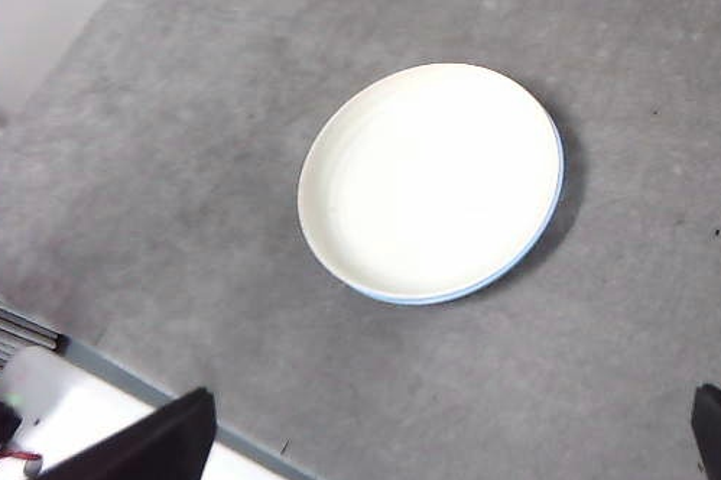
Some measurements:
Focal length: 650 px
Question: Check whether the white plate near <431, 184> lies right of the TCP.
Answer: no

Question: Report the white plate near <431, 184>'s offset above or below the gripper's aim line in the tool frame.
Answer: Move 0.062 metres down.

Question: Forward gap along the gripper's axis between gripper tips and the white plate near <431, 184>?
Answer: Still 0.384 metres.

